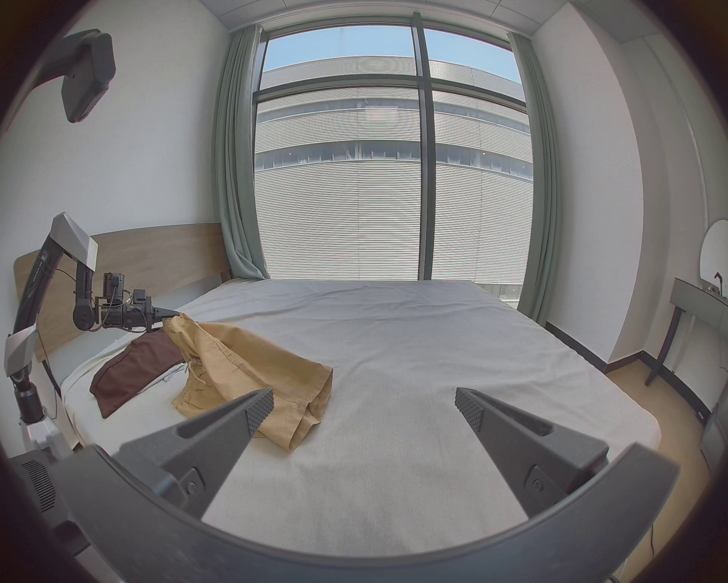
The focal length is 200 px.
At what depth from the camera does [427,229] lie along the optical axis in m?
1.364

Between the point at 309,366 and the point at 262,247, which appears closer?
the point at 309,366

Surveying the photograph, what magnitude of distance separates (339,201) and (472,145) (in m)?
1.138

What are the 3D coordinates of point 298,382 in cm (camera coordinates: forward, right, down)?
(41.0, -14.8, 20.4)

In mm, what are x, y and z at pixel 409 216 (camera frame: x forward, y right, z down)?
(1460, 356, -587)

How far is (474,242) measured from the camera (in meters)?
1.381

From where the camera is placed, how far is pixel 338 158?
4.316ft

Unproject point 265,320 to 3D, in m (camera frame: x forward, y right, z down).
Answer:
(0.793, -0.423, 0.124)

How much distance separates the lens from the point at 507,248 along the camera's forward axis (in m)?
1.369

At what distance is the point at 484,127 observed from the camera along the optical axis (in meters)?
1.121

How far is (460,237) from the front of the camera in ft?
4.525

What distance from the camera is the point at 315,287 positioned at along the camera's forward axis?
1.272m

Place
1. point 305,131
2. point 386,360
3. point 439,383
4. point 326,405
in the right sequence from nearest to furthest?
1. point 326,405
2. point 439,383
3. point 386,360
4. point 305,131

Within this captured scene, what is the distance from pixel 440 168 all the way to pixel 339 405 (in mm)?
1556

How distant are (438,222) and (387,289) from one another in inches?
25.66

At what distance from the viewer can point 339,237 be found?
149.0 centimetres

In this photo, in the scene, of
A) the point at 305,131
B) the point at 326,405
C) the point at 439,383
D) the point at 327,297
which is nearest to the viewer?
the point at 326,405

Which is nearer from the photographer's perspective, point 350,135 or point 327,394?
point 327,394

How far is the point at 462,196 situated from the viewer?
1291 mm

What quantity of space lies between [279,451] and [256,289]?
1155 millimetres

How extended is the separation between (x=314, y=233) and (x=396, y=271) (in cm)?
72.1

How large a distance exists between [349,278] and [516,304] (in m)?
1.518
